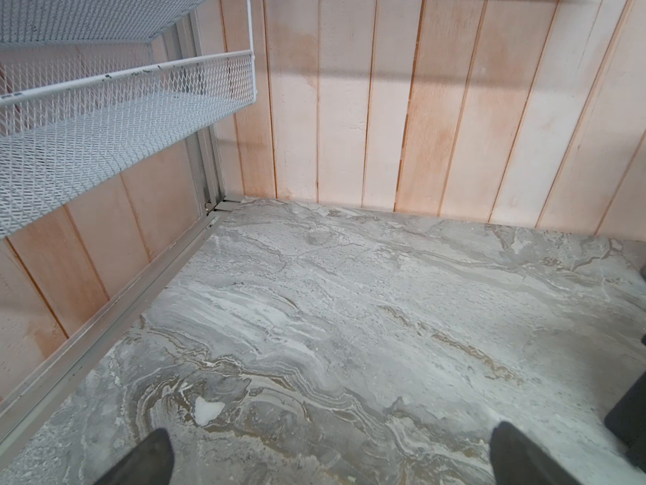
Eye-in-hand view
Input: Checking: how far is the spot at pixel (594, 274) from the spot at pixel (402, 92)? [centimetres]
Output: They're about 29.6 cm apart.
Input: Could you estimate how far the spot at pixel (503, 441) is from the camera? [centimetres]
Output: Estimated at 8.4 cm.
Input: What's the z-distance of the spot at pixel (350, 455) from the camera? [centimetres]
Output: It's 19.6 cm away.
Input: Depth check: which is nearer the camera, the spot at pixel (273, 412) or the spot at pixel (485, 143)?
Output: That's the spot at pixel (273, 412).
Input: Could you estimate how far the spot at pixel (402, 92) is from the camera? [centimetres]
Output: Depth: 41.6 cm.
